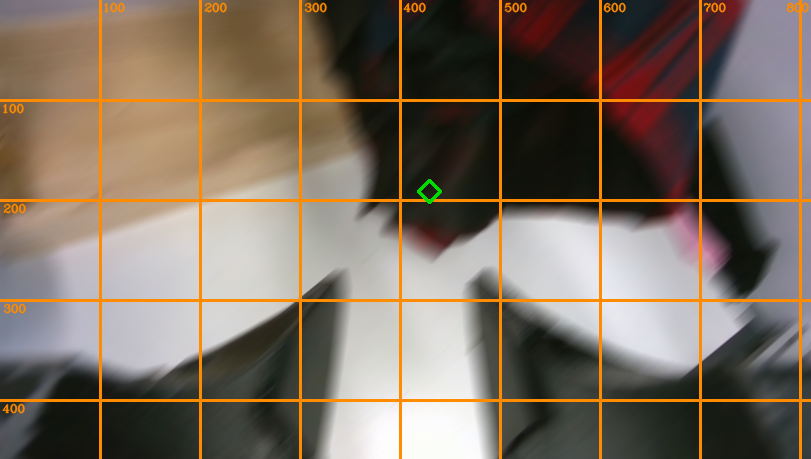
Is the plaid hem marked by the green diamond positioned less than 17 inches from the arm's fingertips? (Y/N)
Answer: Y
